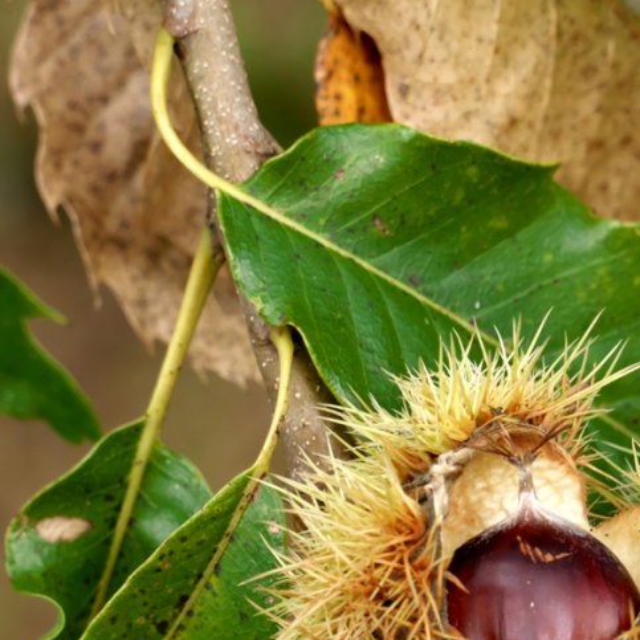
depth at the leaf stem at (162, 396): 34.4 centimeters
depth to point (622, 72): 38.5 centimeters
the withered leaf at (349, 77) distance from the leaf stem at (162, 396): 6.5 centimeters
